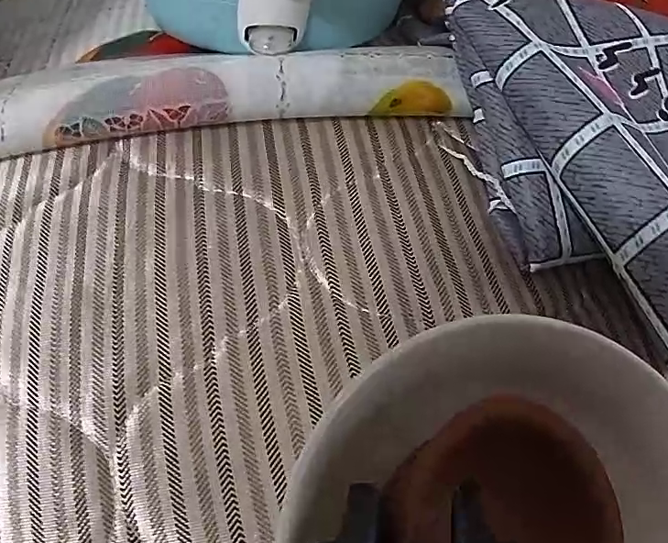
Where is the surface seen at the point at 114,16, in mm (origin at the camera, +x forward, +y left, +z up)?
(299, 135, 157)

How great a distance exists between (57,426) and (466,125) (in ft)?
0.742

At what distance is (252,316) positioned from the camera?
19.6cm

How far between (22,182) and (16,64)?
101 mm

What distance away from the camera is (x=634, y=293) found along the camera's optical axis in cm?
18.2

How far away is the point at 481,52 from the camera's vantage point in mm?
220

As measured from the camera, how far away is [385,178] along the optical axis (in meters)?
0.243

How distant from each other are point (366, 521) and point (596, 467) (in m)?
0.064

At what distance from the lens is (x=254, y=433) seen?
0.171 meters

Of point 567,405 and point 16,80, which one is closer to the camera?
point 567,405

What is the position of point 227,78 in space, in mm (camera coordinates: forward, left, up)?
(229, 47, 83)

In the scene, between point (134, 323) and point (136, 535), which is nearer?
point (136, 535)

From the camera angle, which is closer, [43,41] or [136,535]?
[136,535]

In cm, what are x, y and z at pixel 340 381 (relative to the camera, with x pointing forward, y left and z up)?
(18.5, -0.2, -3.6)

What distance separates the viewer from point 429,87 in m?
0.249

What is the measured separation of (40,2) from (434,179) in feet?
0.943

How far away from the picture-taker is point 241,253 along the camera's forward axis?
21.1 centimetres

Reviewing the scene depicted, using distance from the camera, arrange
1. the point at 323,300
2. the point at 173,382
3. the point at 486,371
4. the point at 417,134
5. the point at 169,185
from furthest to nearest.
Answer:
the point at 417,134 → the point at 169,185 → the point at 323,300 → the point at 173,382 → the point at 486,371

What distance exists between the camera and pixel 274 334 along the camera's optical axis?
0.634 feet

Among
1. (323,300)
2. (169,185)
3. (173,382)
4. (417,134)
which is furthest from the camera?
(417,134)

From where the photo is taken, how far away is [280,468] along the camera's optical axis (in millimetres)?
166

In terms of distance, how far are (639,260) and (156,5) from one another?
0.262 meters

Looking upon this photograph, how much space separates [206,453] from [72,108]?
15.4cm
